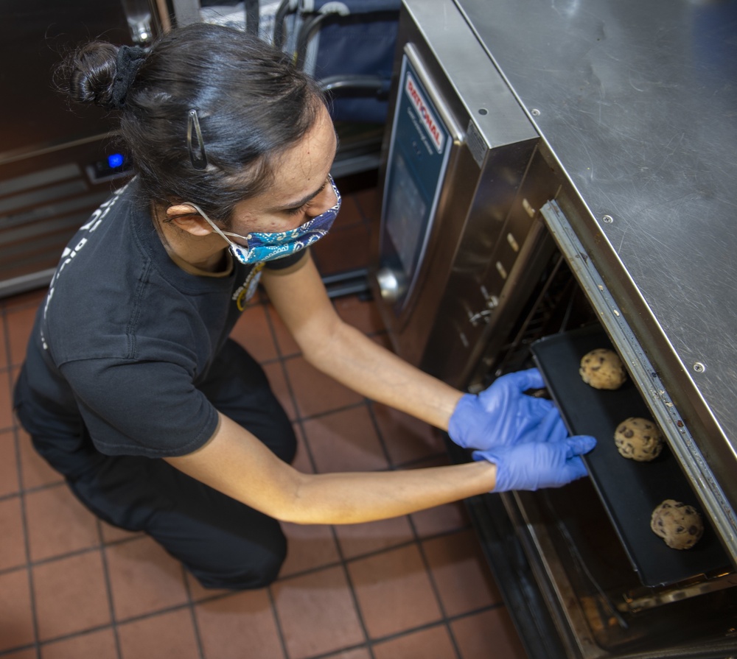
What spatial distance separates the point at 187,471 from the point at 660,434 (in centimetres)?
79

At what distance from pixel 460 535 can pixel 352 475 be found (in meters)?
0.70

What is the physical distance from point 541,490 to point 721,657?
0.58 m

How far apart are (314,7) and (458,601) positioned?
59.3 inches

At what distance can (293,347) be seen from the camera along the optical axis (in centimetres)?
212

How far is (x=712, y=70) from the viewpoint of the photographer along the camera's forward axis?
1049 millimetres

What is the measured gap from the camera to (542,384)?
53.9 inches

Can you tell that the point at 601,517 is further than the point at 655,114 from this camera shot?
Yes

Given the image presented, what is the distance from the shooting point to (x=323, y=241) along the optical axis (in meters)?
2.30

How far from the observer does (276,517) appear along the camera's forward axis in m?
1.24

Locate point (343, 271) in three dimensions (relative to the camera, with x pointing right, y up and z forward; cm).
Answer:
(-8, 19, 221)

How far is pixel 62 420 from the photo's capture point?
142cm

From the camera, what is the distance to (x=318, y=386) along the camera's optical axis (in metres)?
2.05

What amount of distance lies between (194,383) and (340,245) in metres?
1.07

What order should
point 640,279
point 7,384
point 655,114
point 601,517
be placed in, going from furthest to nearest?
point 7,384
point 601,517
point 655,114
point 640,279

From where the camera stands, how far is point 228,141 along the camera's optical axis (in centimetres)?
84

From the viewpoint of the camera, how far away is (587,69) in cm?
107

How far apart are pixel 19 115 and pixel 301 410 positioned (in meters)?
1.08

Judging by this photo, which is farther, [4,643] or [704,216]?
[4,643]

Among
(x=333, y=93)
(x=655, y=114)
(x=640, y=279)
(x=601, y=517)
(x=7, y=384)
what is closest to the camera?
(x=640, y=279)

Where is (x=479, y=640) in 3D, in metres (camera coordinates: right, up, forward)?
(0.28, -0.80, 1.71)

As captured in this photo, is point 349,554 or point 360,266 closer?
point 349,554

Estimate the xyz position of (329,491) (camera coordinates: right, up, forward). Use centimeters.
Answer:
(-7, -30, 124)
